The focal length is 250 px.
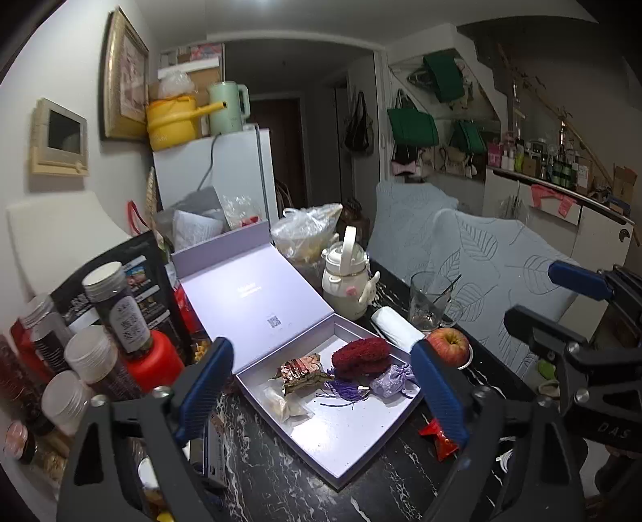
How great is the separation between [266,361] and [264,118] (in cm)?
383.4

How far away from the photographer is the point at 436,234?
0.628m

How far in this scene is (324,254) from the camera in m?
0.497

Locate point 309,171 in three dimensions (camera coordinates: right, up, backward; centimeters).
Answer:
(-18.2, 145.8, -384.9)

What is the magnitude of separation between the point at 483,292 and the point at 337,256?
1.269 ft

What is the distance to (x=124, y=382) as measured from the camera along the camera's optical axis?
17.3 centimetres

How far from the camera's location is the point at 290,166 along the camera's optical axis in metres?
3.757

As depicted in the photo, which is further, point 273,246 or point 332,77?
point 332,77

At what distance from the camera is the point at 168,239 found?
22.94 inches

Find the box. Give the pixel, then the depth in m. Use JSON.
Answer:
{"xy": [341, 431], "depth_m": 0.297}

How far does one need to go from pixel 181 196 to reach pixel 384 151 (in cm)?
160.0

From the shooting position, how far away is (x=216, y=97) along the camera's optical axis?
80.9 cm

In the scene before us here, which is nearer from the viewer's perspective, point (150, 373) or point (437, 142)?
point (150, 373)

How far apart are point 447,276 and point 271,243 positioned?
462 millimetres

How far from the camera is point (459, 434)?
0.061 m

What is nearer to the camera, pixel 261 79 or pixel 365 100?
pixel 365 100

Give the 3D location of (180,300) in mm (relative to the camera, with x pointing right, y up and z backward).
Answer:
(-294, -79, -455)

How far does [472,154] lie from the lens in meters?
2.123
